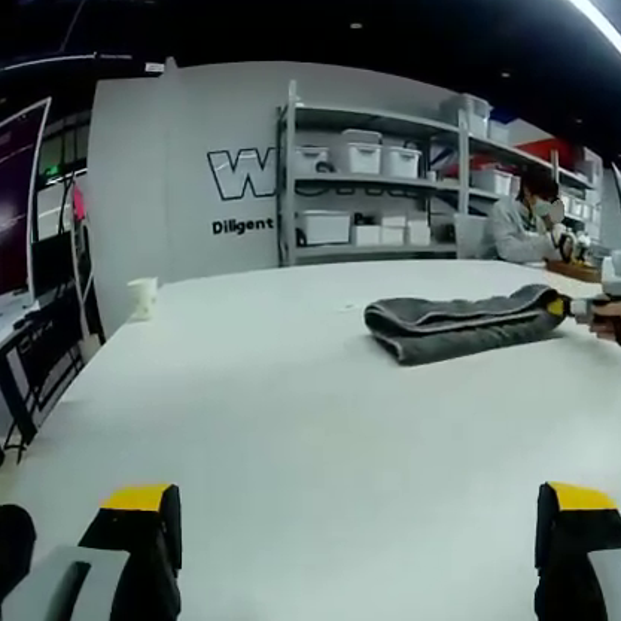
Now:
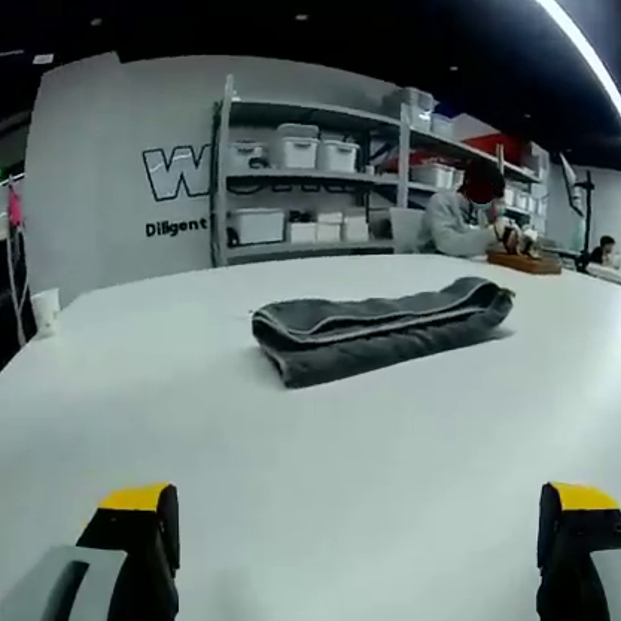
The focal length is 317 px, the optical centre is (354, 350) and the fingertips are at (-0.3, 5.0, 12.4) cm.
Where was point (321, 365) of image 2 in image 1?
[426, 349]
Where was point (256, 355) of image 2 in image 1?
[368, 341]
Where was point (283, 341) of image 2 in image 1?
[397, 329]
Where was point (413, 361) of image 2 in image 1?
[493, 351]
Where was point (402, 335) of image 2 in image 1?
[485, 330]
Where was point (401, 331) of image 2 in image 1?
[483, 327]
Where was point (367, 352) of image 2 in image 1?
[459, 341]
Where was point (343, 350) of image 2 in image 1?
[442, 339]
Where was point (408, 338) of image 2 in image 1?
[489, 333]
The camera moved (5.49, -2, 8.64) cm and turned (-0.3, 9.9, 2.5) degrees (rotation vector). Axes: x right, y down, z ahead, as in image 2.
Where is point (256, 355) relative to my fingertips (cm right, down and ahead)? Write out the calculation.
In image 1: (368, 341)
Lens distortion: small
With the camera's turn undone = (368, 341) rotated by (0.3, -9.9, -2.5) degrees = (313, 340)
Disparity in x = 313 - 256 = 57 px
Pixels from centre = 313 - 354 = -41 px
Depth = (focal length × move right - pixels from centre × move ahead) / disparity = (317 × 5.49 - (-41) × 8.64) / 57 = (1740.33 - (-354.24)) / 57 = 2094.57 / 57 = 36.7 cm
Right of the camera ≈ -11.7 cm
Down from the camera ≈ 0.5 cm
From the fingertips = (right, down, depth) - fingertips = (-11.7, 0.5, 36.7) - (-0.3, 5.0, 12.4) = (-11.4, -4.5, 24.3) cm
Between the fingers? no
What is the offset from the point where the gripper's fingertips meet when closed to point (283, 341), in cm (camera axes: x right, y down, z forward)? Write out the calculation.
In image 1: (397, 329)
Lens distortion: small
With the camera's turn undone = (397, 329) rotated by (0.3, -9.9, -2.5) degrees = (341, 327)
Disparity in x = 341 - 283 = 58 px
Pixels from centre = 341 - 354 = -13 px
Depth = (focal length × move right - pixels from centre × move ahead) / disparity = (317 × 5.49 - (-13) × 8.64) / 58 = (1740.33 - (-112.32)) / 58 = 1852.65 / 58 = 31.9 cm
Right of the camera = (x - centre x) × depth / focal length = (283 - 354) × 31.9 / 317 = -7.1 cm
Down from the camera = (y - centre y) × depth / focal length = (341 - 350) × 31.9 / 317 = -0.9 cm
From the fingertips = (right, down, depth) - fingertips = (-7.1, -0.9, 31.9) - (-0.3, 5.0, 12.4) = (-6.8, -5.9, 19.5) cm
Between the fingers? no
